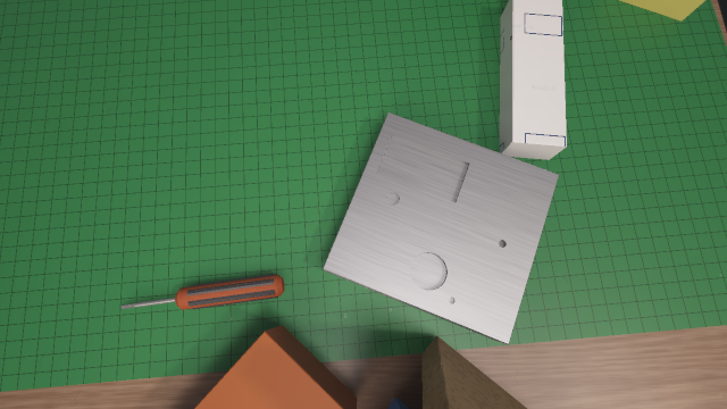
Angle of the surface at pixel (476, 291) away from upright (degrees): 90°
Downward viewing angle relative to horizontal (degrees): 77°
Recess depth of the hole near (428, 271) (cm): 0.4 centimeters
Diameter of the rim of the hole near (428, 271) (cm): 2.6 centimeters
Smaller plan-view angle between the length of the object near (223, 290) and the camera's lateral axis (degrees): 8°
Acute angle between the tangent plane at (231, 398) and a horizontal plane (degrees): 0°
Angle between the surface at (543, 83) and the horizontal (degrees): 0°
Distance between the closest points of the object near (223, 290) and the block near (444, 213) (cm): 3.2 centimeters
